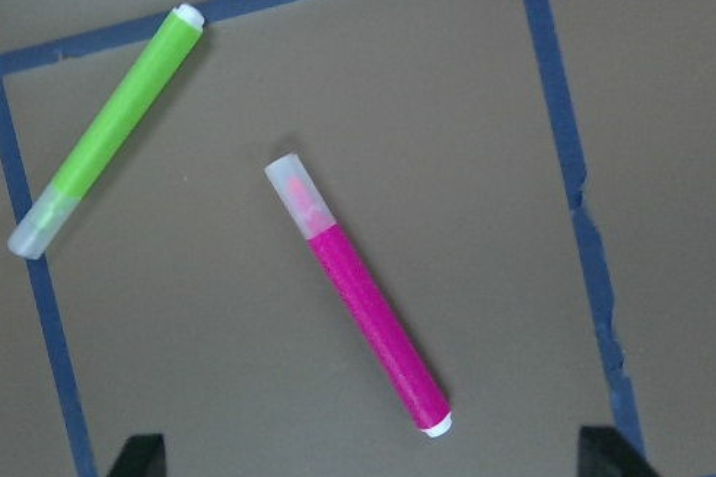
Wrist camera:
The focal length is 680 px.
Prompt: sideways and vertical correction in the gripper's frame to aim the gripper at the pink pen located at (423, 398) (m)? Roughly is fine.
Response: Right 0.03 m, then down 0.04 m

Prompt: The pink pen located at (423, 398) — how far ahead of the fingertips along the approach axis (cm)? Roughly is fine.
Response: 12 cm

